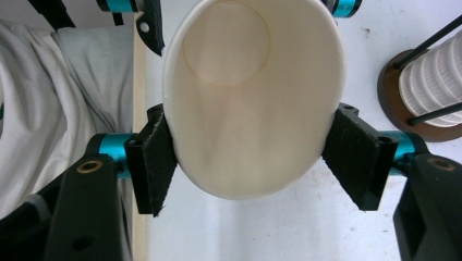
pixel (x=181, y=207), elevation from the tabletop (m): 0.000
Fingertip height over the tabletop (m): 0.123
